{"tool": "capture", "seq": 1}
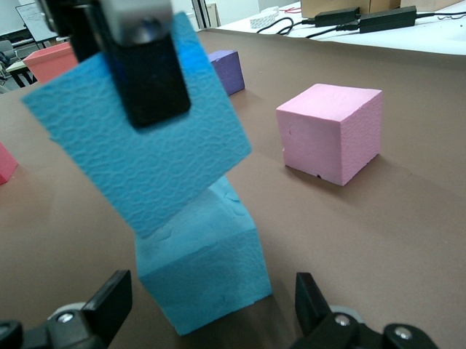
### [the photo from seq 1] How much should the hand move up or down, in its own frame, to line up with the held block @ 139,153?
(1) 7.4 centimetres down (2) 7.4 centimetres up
2

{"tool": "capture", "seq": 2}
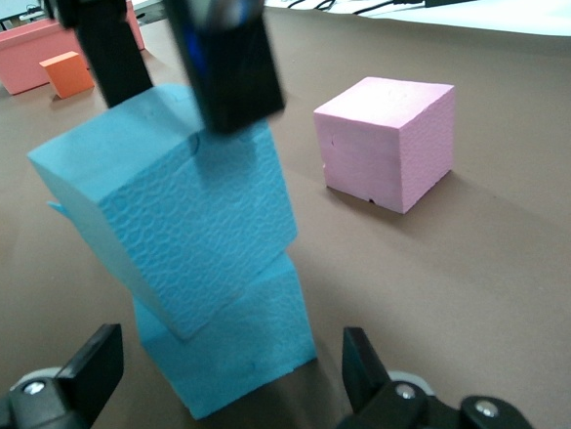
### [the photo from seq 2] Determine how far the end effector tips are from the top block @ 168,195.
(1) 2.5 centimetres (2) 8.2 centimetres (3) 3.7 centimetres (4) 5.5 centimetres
2

